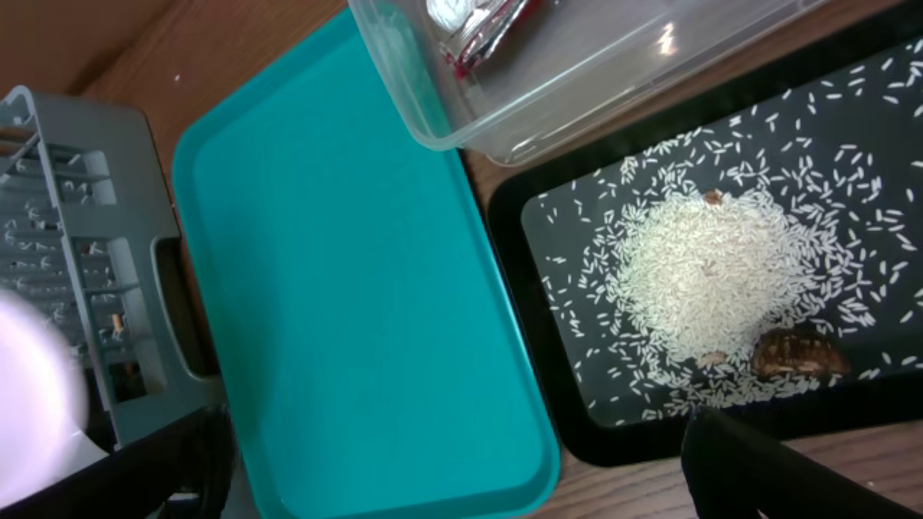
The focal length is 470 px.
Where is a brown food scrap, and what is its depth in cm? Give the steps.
Pixel: (793, 351)
Edge pixels: (800, 328), (801, 372)
Apparent span = √((801 - 800)² + (372 - 328)²) = 44 px
Actual span ≈ 2.5 cm
Depth = focal length × actual span / apparent span = 470 × 2.5 / 44 = 26.7 cm
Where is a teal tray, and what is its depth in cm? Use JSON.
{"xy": [392, 426], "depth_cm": 38.5}
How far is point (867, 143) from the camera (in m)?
0.252
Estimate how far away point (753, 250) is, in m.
0.274
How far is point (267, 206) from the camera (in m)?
0.443
